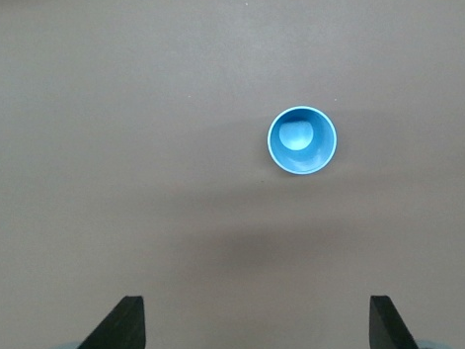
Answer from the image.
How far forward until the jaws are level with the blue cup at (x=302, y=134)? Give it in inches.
14.6 inches
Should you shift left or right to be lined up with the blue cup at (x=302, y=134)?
right
